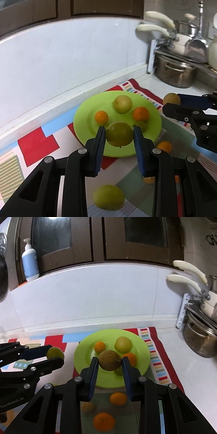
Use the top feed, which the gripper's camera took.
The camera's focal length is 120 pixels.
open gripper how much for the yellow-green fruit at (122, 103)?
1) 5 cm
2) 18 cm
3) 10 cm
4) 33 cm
1)
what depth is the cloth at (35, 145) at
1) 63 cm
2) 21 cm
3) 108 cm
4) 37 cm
2)
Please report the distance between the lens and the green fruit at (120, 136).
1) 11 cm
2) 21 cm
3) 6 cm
1)
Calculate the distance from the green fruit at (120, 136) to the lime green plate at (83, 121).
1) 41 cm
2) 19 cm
2)
